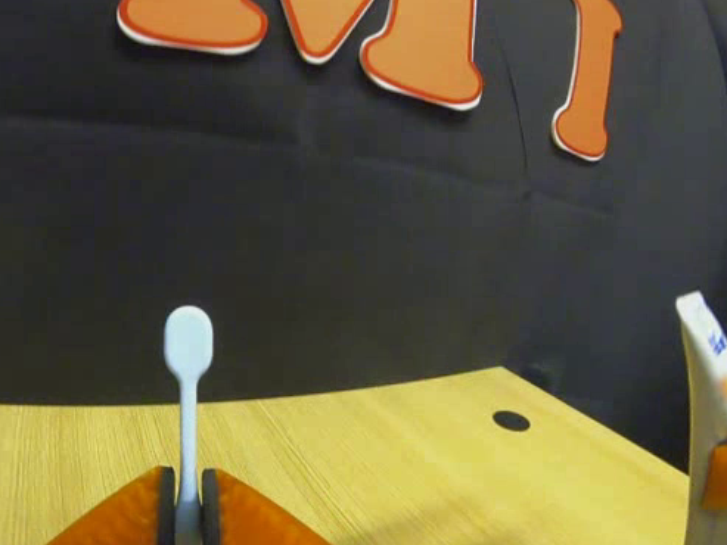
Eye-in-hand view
Input: Estimate the camera's range to the toothbrush at x=188, y=380. Tell me briefly.
Output: It's about 0.151 meters away.
Input: Taking the spot at pixel x=232, y=507 as the closer one, how much farther is the spot at pixel x=527, y=529? Tell me briefly.
Output: That's about 0.269 meters.
Input: How much distance separates the camera from the spot at pixel x=230, y=498? Tell me briefly.
Output: Approximately 0.119 meters.
Input: From the spot at pixel x=527, y=529, how far is the toothbrush at x=188, y=380? Tell me briefly.
Output: Just about 0.409 meters.
Input: Pick the farther one: the spot at pixel x=491, y=77 or the spot at pixel x=118, y=134. Tell me briefly.
Output: The spot at pixel x=491, y=77 is the farther one.
Input: Camera-to-spot at pixel x=477, y=427 range? Tell me briefly.
Output: Roughly 0.561 meters from the viewpoint.
Input: How far is the spot at pixel x=232, y=507 located from the spot at pixel x=118, y=134? Tell me briefly.
Output: About 0.343 meters.
Input: What's the depth to the spot at pixel x=325, y=464? Tell me briefly.
Output: The camera is 0.429 meters from the spot at pixel x=325, y=464.
